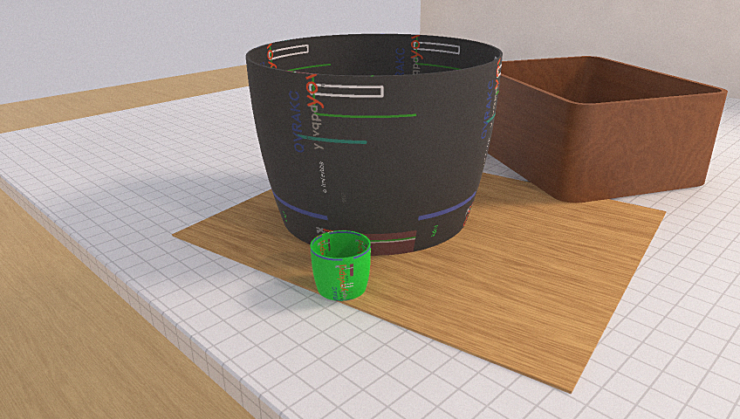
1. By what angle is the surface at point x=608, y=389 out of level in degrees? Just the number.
0
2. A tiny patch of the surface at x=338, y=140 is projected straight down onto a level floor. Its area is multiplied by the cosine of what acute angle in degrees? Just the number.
85
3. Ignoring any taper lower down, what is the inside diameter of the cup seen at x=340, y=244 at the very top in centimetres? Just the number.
4.9
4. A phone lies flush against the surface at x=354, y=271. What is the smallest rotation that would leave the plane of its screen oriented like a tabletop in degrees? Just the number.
88
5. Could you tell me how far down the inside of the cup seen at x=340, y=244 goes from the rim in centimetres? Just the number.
4.1
